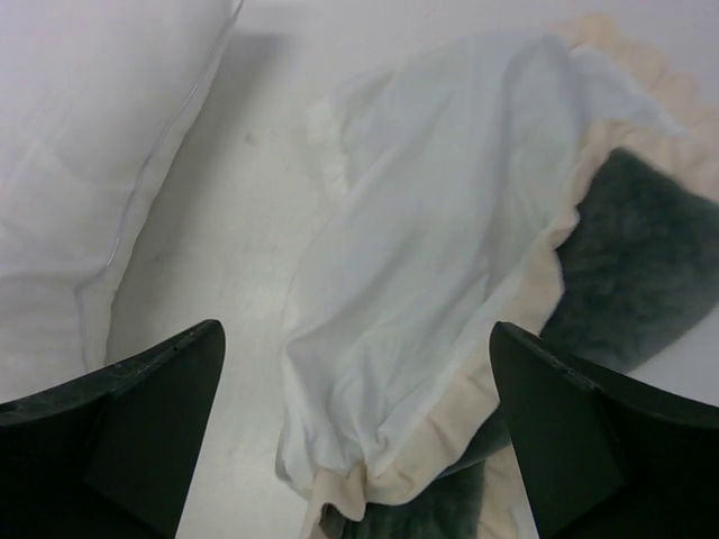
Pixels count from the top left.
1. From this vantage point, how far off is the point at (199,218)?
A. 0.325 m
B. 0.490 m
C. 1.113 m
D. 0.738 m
B
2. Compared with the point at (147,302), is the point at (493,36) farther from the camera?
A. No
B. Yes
A
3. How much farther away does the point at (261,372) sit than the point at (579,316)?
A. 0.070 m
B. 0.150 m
A
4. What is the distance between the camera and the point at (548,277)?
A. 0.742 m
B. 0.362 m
B
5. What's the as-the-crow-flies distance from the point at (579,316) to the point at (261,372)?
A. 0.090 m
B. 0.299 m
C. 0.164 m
B
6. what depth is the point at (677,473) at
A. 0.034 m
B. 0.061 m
B
